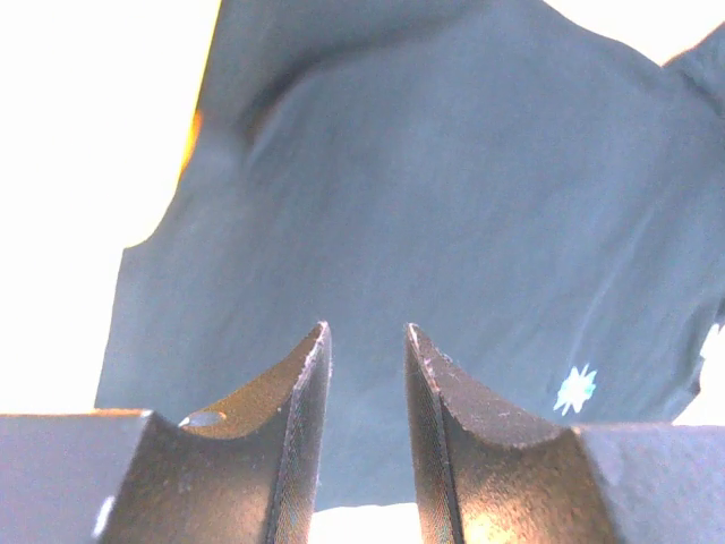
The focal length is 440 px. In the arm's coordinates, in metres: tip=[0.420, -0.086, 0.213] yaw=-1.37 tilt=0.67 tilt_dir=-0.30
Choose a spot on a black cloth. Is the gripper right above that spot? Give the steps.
Black cloth: at (494, 180)
Going straight down, the gripper lands at: (274, 229)
Error right in the image ≈ 0.191 m
Error up in the image ≈ 0.032 m
Image right, in the arm's axes = (cos(yaw), sin(yaw)) = (cos(-1.37), sin(-1.37)) = (0.199, -0.980)
Image up, in the arm's axes = (-sin(yaw), cos(yaw)) = (0.980, 0.199)
Move = error right × image right + error up × image up = 0.191 × (0.199, -0.980) + 0.032 × (0.980, 0.199) = (0.069, -0.181) m
New position = tip + move = (0.420, -0.086) + (0.069, -0.181) = (0.489, -0.267) m
Distance to move = √(0.069² + (-0.181)²) = 0.194 m
Lined up (within 0.02 m)? 0.194 ≥ 0.02, so no
